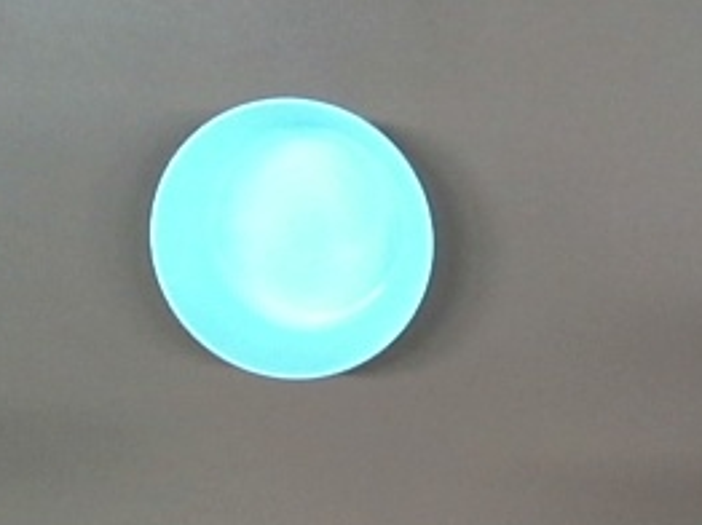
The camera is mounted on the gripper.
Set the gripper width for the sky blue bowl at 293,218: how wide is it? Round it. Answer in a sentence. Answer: The true width of the sky blue bowl at 293,218 is 0.12 metres.
